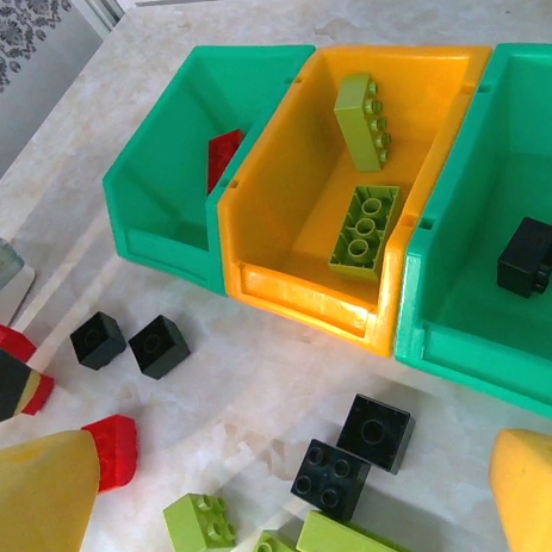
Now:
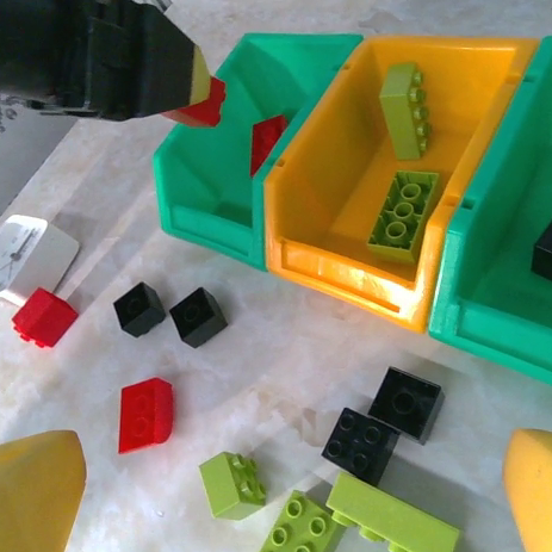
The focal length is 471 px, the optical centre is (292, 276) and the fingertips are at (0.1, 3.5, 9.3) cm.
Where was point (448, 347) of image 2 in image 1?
[416, 371]
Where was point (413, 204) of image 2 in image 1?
[374, 220]
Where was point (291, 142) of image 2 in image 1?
[244, 162]
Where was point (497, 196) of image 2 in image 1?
[458, 210]
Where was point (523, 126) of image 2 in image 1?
[481, 139]
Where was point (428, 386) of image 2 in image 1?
[397, 414]
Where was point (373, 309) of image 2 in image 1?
[337, 334]
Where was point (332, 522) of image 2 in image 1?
out of view
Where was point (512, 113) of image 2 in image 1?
[468, 126]
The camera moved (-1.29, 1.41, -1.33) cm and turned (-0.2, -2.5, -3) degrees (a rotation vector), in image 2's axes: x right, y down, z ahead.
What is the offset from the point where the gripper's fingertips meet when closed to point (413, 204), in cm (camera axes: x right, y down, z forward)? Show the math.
Match in image 1: (374, 220)
Lens distortion: small
Corrected for the turn = (374, 220) rotated by (0.2, 2.5, 3) degrees = (398, 223)
Parallax in y = 223 − 204 = 19 px
Pixels from centre = 223 − 276 = -53 px
Depth = (focal length × move down − pixels from centre × move ahead) / parallax = (471 × 1.41 − (-53) × (-1.33)) / 19 = (664.11 − 70.49) / 19 = 593.62 / 19 = 31.2 cm
Right of the camera = (x − centre x) × depth / focal length = (413 − 292) × 31.2 / 471 = 8.0 cm
Down from the camera = (y − centre y) × depth / focal length = (204 − 276) × 31.2 / 471 = -4.8 cm
Offset = (right, down, depth) − fingertips = (8.0, -4.8, 31.2) − (0.1, 3.5, 9.3) = (7.9, -8.3, 21.9) cm
Between the fingers? no
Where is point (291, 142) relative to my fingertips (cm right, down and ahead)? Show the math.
Match in image 1: (244, 162)
Lens distortion: small
Corrected for the turn = (244, 162) rotated by (0.2, 2.5, 3) degrees = (271, 159)
Parallax in x = 271 − 291 = -20 px
Pixels from centre = 271 − 292 = -21 px
Depth = (focal length × move right − pixels from centre × move ahead) / parallax = (471 × (-1.29) − (-21) × (-1.33)) / (-20) = (-607.59 − 27.93) / (-20) = -635.52 / (-20) = 31.8 cm
Right of the camera = (x − centre x) × depth / focal length = (291 − 292) × 31.8 / 471 = -0.1 cm
Down from the camera = (y − centre y) × depth / focal length = (142 − 276) × 31.8 / 471 = -9.0 cm
Offset = (right, down, depth) − fingertips = (-0.1, -9.0, 31.8) − (0.1, 3.5, 9.3) = (-0.2, -12.5, 22.5) cm
Between the fingers? no
